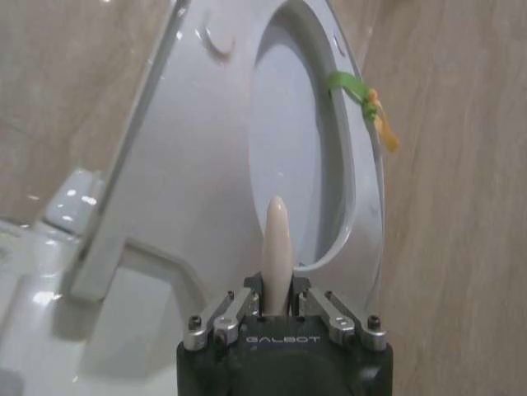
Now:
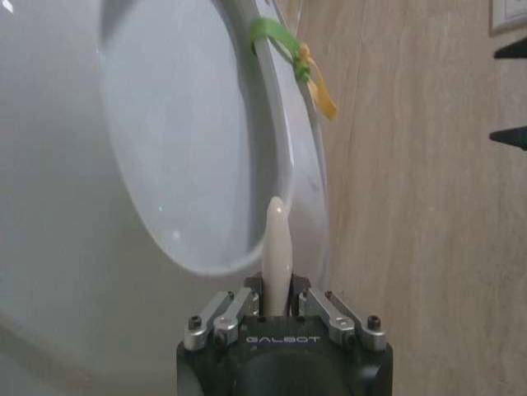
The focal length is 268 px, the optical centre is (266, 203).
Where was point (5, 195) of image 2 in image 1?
[204, 213]
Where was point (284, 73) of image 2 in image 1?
[354, 114]
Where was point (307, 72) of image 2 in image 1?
[374, 112]
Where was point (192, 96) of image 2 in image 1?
[283, 135]
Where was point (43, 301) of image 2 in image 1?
[211, 269]
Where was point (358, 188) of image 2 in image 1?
[418, 206]
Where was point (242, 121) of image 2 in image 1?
[317, 151]
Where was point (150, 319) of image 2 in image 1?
hidden
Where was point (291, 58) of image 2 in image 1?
[360, 101]
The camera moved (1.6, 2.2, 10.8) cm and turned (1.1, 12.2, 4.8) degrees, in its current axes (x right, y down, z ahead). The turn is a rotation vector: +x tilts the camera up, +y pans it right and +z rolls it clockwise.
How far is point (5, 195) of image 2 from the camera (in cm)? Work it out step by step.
In image 1: (204, 213)
Lens distortion: small
Without the rotation = (204, 213) rotated by (-1.1, -12.2, -4.8) degrees = (141, 227)
Parallax in x = 141 - 5 = 136 px
Pixels from centre = 141 - 266 = -125 px
Depth = (focal length × move right - pixels from centre × move ahead) / parallax = (268 × 1.6 - (-125) × 10.8) / 136 = (428.8 - (-1350)) / 136 = 1778.8 / 136 = 13.1 cm
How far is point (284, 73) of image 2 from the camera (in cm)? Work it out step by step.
In image 1: (354, 114)
Lens distortion: small, but non-square pixels can throw off triangulation
Depth ≈ 36.4 cm
